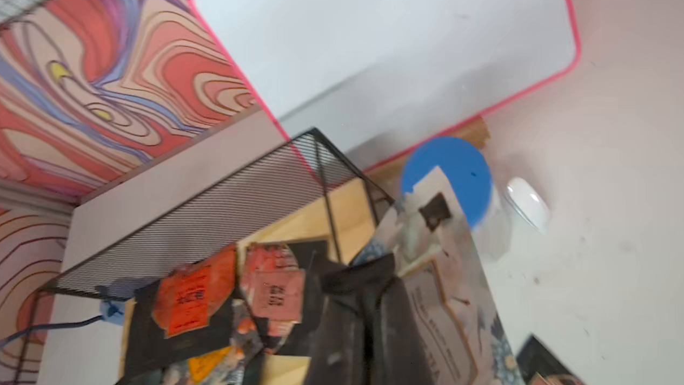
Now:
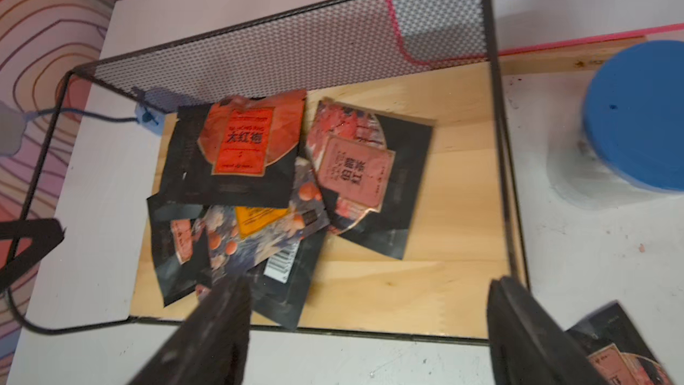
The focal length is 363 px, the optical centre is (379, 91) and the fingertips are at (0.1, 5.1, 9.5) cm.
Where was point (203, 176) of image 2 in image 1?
[158, 343]
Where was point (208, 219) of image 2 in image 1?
[167, 381]
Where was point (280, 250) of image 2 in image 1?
[226, 384]
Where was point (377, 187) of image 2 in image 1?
[296, 302]
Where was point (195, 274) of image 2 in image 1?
out of view
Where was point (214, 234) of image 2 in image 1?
out of view
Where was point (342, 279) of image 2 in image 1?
out of view
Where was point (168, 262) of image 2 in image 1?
out of view
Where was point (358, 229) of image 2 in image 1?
[288, 343]
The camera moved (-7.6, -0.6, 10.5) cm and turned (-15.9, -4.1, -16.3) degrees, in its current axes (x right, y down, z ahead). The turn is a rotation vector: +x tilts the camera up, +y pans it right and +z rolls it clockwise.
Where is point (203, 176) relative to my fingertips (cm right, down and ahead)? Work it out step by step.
Match in image 1: (158, 343)
Lens distortion: small, but non-square pixels can throw off triangulation
Depth by eye: about 26.9 cm
Right of the camera: about -13.1 cm
Down from the camera: about 5.8 cm
Offset = (right, down, depth) - fingertips = (-13.1, 5.8, 26.9) - (0.1, 5.1, 9.5) = (-13.2, 0.7, 17.4) cm
Is that point where the fingertips would close? no
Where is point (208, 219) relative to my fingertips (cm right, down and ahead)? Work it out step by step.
Match in image 1: (167, 381)
Lens distortion: small, but non-square pixels can throw off triangulation
Depth by eye: about 25.7 cm
Right of the camera: about -12.1 cm
Down from the camera: about 8.4 cm
Offset = (right, down, depth) - fingertips = (-12.1, 8.4, 25.7) - (0.1, 5.1, 9.5) = (-12.2, 3.3, 16.2) cm
Is that point where the fingertips would close? no
